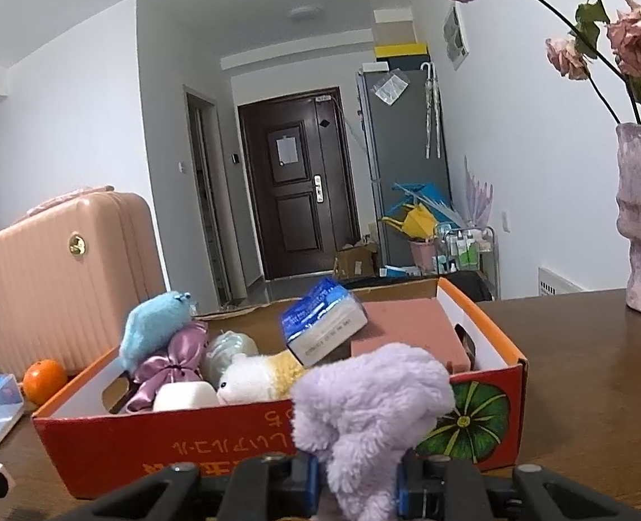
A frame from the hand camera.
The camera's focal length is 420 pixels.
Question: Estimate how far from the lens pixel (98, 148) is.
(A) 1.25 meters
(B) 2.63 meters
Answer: B

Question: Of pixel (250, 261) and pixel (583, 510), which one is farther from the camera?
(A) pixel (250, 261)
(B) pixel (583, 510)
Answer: A

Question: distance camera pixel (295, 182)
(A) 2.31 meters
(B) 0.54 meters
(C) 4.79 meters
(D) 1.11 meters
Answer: C

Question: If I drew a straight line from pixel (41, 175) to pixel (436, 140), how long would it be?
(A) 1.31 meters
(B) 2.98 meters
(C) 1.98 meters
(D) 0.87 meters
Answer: B

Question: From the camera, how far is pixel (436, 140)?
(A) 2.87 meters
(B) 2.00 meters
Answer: A

